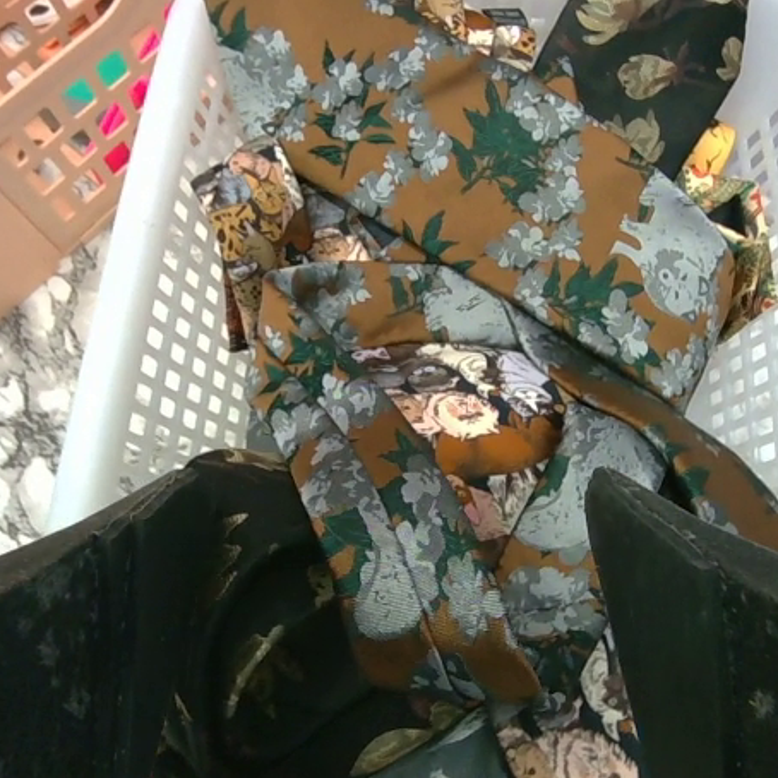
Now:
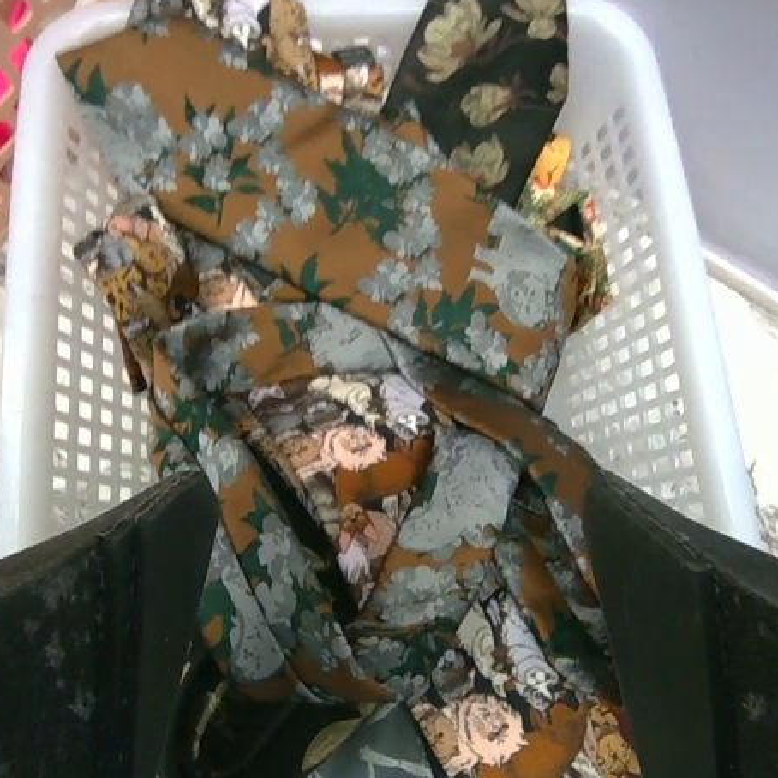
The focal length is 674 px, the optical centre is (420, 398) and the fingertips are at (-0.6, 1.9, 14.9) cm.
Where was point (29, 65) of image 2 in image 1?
[175, 9]
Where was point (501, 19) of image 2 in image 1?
out of view
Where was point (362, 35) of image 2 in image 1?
[516, 2]
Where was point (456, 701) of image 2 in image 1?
[555, 733]
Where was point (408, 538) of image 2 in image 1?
[530, 532]
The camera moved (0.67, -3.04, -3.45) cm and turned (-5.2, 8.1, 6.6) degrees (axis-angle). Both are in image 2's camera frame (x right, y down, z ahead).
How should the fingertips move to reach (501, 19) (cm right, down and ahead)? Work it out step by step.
Same point in image 1: out of view, so can't triangulate
Depth ≈ 28.4 cm
Right of the camera ≈ 3.5 cm
Down from the camera ≈ -16.2 cm
Offset = (right, down, depth) - fingertips = (3.5, -16.2, 28.4) - (-0.6, 1.9, 14.9) = (4.1, -18.1, 13.5) cm
Between the fingers? no
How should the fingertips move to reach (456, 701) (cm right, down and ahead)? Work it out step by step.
Same point in image 1: (555, 733)
Lens distortion: small
Corrected for the turn = (555, 733) rotated by (5.2, -8.1, -6.6) degrees = (487, 643)
Parallax in y = 643 - 701 = -58 px
Pixels from centre = 643 - 398 = 245 px
Depth = (focal length × move down - pixels from centre × move ahead) / parallax = (674 × (-3.04) - 245 × (-3.45)) / (-58) = (-2048.96 - (-845.25)) / (-58) = -1203.71 / (-58) = 20.8 cm
Right of the camera = (x - centre x) × depth / focal length = (456 - 420) × 20.8 / 674 = 1.1 cm
Down from the camera = (y - centre y) × depth / focal length = (701 - 398) × 20.8 / 674 = 9.4 cm
Offset = (right, down, depth) - fingertips = (1.1, 9.4, 20.8) - (-0.6, 1.9, 14.9) = (1.7, 7.5, 5.9) cm
Between the fingers? no
